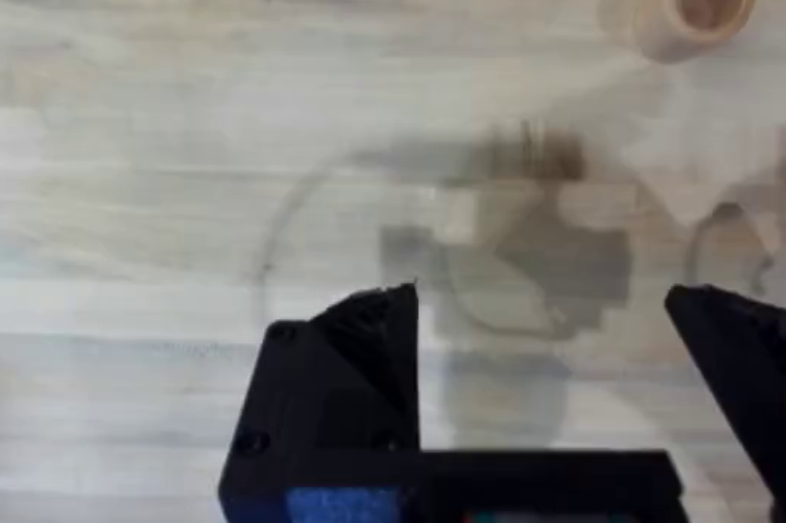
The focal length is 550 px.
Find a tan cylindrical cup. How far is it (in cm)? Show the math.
Position in the image: (713, 18)
Endpoints: (633, 22), (744, 22)
Apparent span = 744 − 633 = 111 px
Physical span ≈ 7.3 cm
Depth = focal length × physical span ÷ apparent span = 550 × 7.3 ÷ 111 = 36.2 cm
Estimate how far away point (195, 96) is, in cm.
43.4
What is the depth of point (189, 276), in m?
0.450
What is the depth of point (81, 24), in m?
0.431
